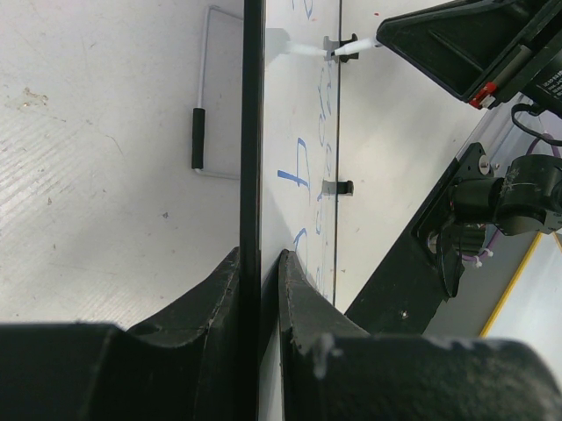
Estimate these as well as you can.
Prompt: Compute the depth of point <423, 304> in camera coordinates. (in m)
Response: Roughly 0.509 m.

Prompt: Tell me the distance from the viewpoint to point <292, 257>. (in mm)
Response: 135 mm from the camera.

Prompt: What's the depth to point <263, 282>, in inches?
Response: About 4.6 in.

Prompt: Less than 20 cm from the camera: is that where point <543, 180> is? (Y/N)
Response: N.

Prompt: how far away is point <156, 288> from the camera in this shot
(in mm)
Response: Estimated at 316 mm.

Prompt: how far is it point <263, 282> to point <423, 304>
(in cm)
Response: Around 45.2 cm, point to point.

